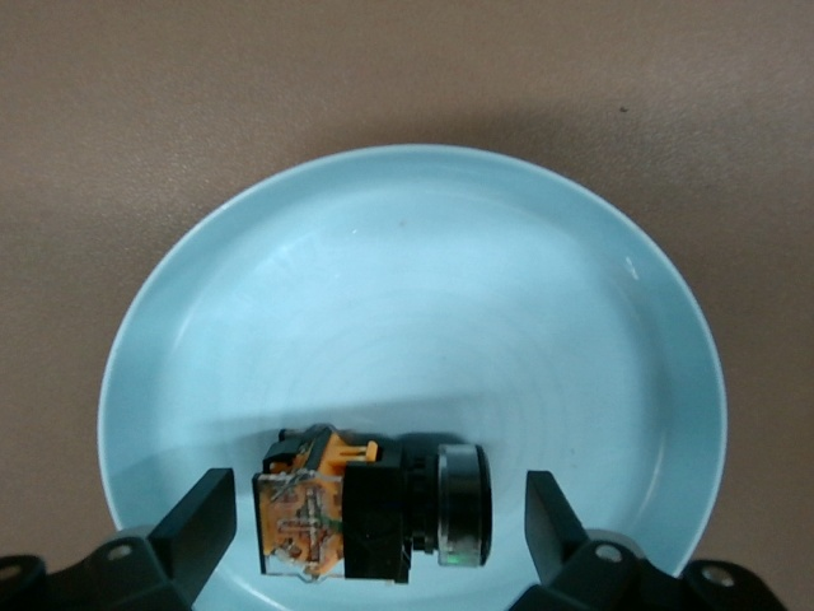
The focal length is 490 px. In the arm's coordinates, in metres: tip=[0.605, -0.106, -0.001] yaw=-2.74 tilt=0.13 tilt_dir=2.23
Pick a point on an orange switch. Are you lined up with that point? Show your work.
Orange switch: at (369, 516)
Going straight down, the gripper lands at: (380, 497)
Error right in the image ~ -0.002 m
Error up in the image ~ 0.012 m (measured in the arm's xy plane; from this camera angle, the point appears below the landing spot)
Image right, in the arm's axes = (cos(yaw), sin(yaw)) = (cos(-2.74), sin(-2.74)) = (-0.920, -0.391)
Image up, in the arm's axes = (-sin(yaw), cos(yaw)) = (0.391, -0.920)
Move = error right * image right + error up * image up = -0.002 * (-0.920, -0.391) + 0.012 * (0.391, -0.920) = (0.007, -0.010) m
New position = tip + move = (0.605, -0.106) + (0.007, -0.010) = (0.612, -0.116) m
Distance to move = sqrt(0.007**2 + (-0.010)**2) = 0.012 m
Lined up (within 0.02 m)? 0.012 < 0.02, so yes
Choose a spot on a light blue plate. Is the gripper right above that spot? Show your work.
Light blue plate: at (420, 293)
Going straight down, the gripper lands at: (380, 497)
Error right in the image ~ 0.014 m
Error up in the image ~ 0.069 m
Image right, in the arm's axes = (cos(yaw), sin(yaw)) = (cos(-2.74), sin(-2.74)) = (-0.920, -0.391)
Image up, in the arm's axes = (-sin(yaw), cos(yaw)) = (0.391, -0.920)
Move = error right * image right + error up * image up = 0.014 * (-0.920, -0.391) + 0.069 * (0.391, -0.920) = (0.014, -0.069) m
New position = tip + move = (0.605, -0.106) + (0.014, -0.069) = (0.619, -0.175) m
Distance to move = sqrt(0.014**2 + (-0.069)**2) = 0.070 m
Lined up (within 0.02 m)? 0.070 >= 0.02, so no
